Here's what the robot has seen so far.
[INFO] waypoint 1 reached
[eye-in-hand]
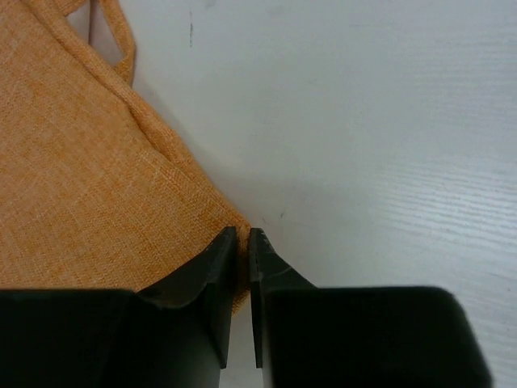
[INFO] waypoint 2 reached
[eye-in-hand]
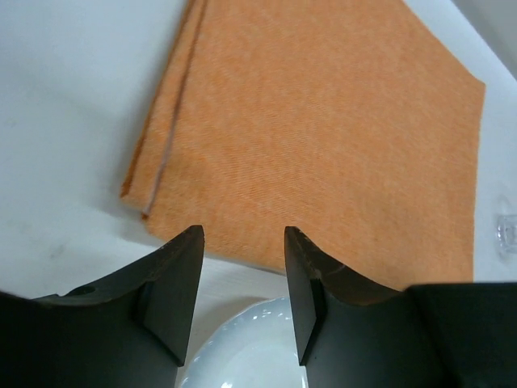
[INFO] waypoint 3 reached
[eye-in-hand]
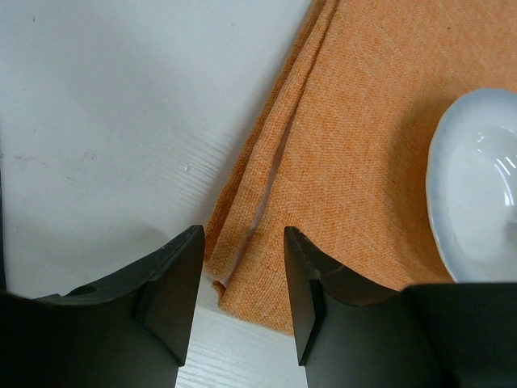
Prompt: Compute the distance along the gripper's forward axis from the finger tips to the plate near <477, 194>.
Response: approx. 9.1 centimeters

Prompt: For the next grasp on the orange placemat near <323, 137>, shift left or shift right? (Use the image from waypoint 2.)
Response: right

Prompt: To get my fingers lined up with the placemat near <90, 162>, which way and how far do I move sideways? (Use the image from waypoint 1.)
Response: left: 9.8 centimeters

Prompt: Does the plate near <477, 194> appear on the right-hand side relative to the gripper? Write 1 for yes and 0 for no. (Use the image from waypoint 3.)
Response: 1

